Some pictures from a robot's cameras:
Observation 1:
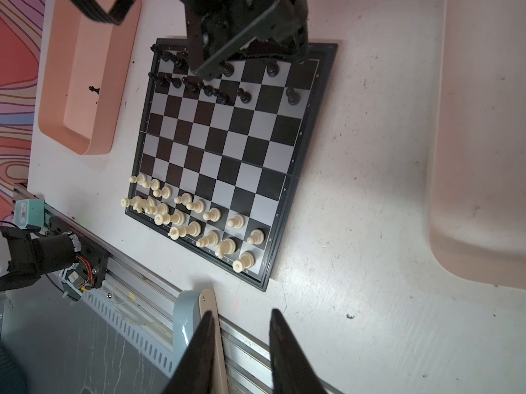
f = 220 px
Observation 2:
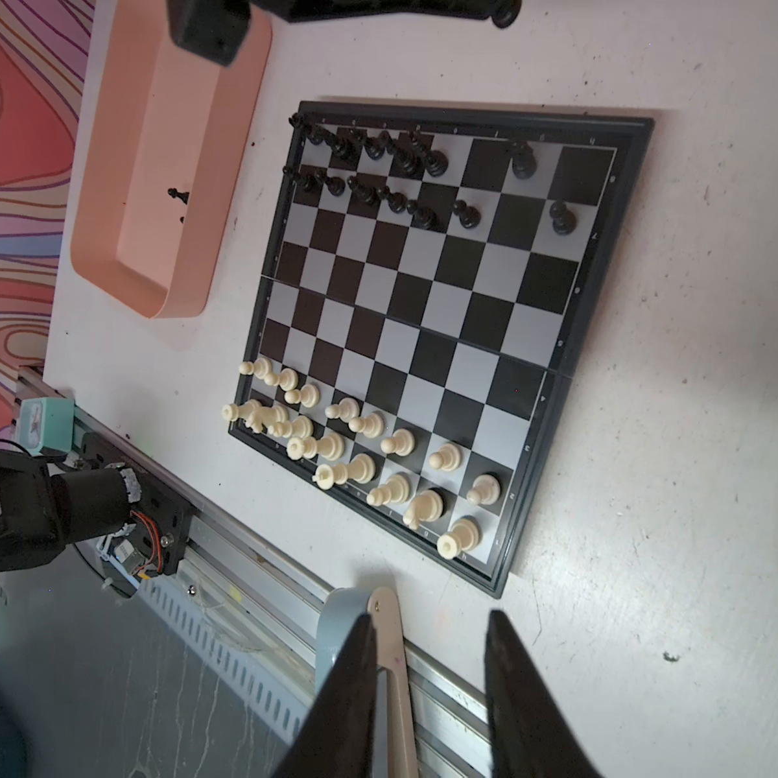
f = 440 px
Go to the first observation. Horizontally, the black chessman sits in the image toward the left.
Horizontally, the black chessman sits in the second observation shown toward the right.
